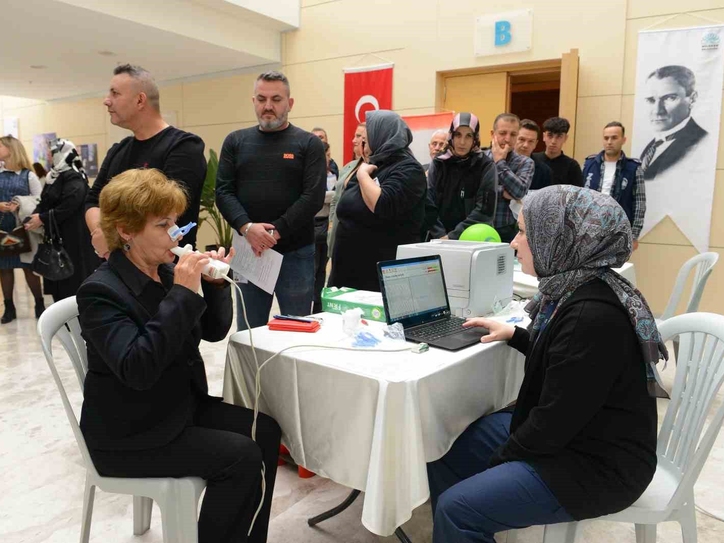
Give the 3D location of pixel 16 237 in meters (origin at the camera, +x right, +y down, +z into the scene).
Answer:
(-2.99, -0.29, 4.72)

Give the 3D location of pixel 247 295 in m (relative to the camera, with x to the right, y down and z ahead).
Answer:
(-0.54, 0.11, 2.58)

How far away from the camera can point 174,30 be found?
224 inches

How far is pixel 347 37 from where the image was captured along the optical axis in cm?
627

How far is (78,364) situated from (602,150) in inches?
182

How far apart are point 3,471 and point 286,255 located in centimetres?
154

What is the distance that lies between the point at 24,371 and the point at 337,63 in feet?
15.1

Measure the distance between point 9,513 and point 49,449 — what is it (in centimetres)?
54

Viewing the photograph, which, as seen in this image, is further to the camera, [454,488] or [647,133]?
[647,133]

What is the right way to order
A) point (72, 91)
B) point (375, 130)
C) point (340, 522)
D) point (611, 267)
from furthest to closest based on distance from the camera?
point (72, 91), point (375, 130), point (340, 522), point (611, 267)

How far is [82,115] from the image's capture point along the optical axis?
9179 mm

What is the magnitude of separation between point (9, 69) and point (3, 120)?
12.8 feet

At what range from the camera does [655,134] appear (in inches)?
189

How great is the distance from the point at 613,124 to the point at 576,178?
0.54m

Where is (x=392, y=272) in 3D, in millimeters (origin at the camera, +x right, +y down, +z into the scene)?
(98, 2, 1771)

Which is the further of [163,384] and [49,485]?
[49,485]

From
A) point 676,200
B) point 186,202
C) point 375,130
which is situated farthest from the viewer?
point 676,200

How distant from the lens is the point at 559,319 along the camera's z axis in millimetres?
1297

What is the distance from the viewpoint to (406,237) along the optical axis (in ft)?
8.42

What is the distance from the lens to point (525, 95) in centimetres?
886

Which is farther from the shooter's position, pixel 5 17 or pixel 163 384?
pixel 5 17

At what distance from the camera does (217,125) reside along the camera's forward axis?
7491 millimetres

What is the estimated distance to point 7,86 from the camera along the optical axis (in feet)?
28.0
